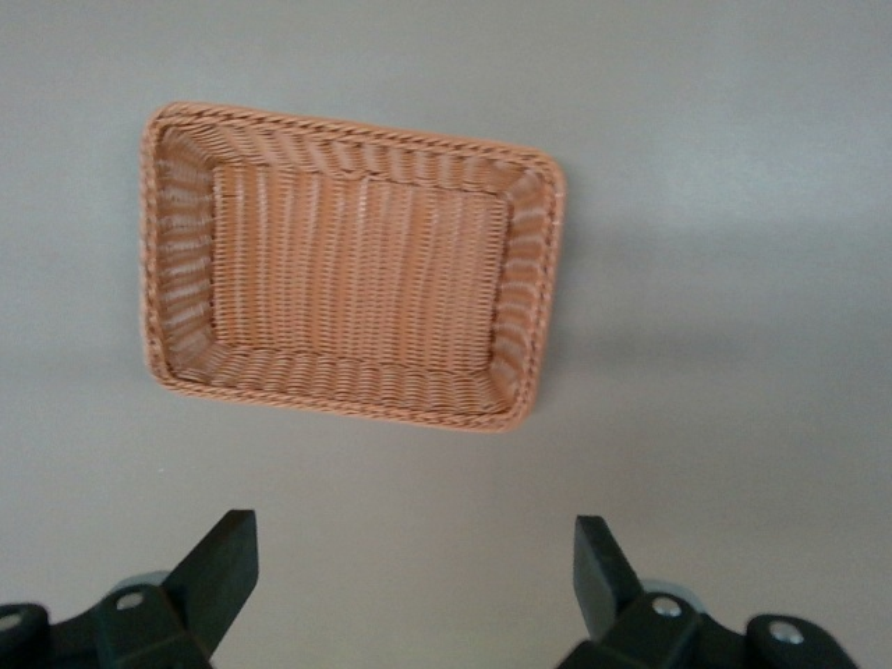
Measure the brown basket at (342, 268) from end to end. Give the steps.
Actual size ≈ 34.5 cm
Edges: (143, 242), (551, 294)
Apparent size = sqrt((551 - 143)^2 + (294 - 242)^2) = 411 px
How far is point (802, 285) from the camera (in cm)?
52.1
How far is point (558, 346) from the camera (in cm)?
53.3
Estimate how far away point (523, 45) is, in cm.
47.2
